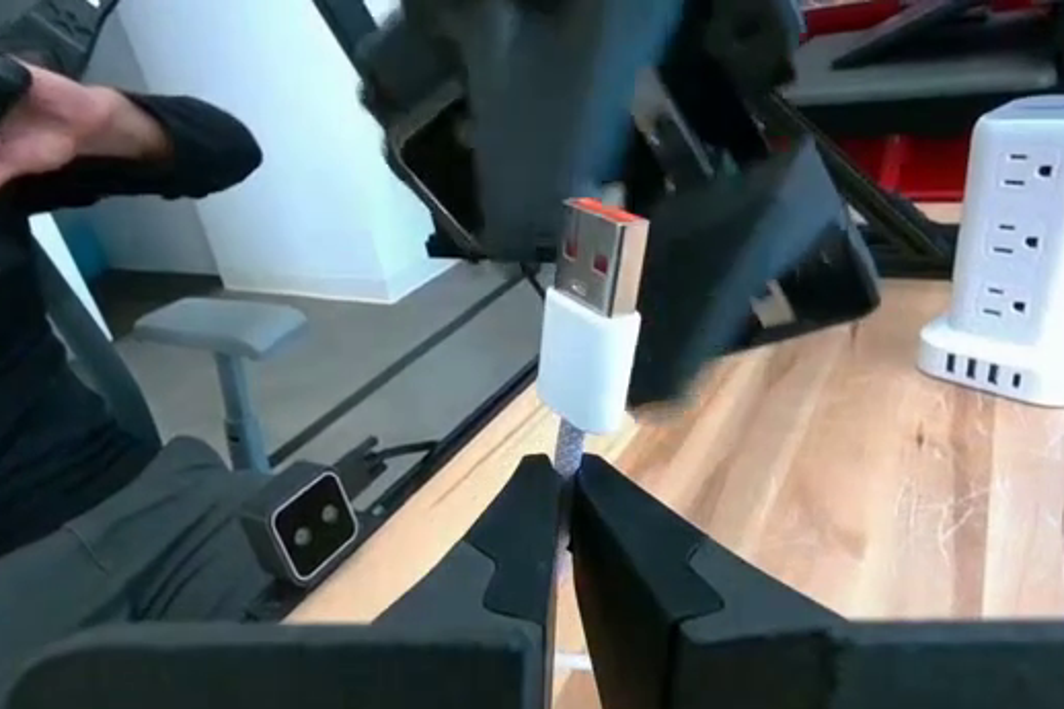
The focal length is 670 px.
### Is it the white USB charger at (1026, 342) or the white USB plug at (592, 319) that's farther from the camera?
The white USB charger.

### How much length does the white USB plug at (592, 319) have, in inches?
1.1 inches.

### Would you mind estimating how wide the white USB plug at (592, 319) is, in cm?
1.3 centimetres.

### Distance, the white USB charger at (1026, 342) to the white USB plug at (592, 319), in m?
0.380 metres.

